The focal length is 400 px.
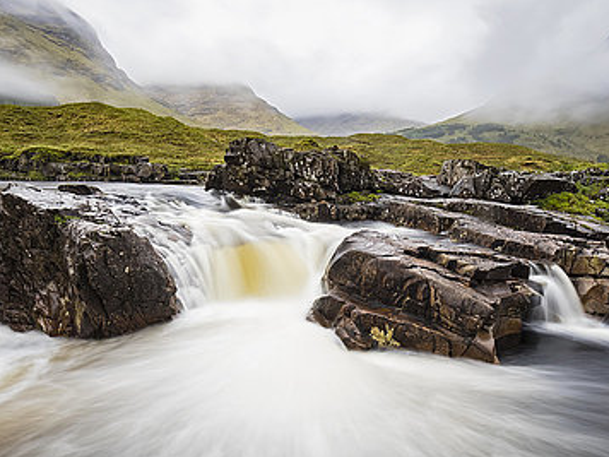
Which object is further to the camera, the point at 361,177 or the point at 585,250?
the point at 361,177

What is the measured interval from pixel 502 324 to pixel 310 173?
15.4m

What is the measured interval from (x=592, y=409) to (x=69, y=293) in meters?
9.31

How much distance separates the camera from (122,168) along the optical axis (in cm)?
4258

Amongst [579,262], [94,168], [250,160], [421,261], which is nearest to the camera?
[421,261]

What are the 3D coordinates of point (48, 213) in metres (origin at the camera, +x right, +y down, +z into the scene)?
(-5.24, -0.31, 8.04)

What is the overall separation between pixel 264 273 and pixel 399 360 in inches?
204

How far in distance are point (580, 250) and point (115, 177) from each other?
40788mm

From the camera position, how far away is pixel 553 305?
32.6 ft

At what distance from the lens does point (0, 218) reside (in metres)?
8.14

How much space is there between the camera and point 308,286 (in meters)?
11.3

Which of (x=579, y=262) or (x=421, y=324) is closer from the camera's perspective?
(x=421, y=324)

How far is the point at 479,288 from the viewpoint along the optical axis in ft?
27.1

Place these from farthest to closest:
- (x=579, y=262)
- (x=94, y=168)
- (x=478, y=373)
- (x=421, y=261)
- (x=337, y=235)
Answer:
(x=94, y=168)
(x=337, y=235)
(x=579, y=262)
(x=421, y=261)
(x=478, y=373)

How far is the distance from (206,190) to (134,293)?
20749 mm

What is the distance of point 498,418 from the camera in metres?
5.89

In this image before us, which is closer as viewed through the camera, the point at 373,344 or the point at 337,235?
the point at 373,344

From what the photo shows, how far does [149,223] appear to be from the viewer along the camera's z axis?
1137 centimetres

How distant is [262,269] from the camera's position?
11.6 m

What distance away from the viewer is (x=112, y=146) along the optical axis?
76850mm

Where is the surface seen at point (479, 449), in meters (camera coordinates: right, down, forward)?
(2.26, 2.85, 5.24)

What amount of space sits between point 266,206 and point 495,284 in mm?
14148

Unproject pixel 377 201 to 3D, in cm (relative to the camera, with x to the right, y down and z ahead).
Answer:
(379, -143, 2130)
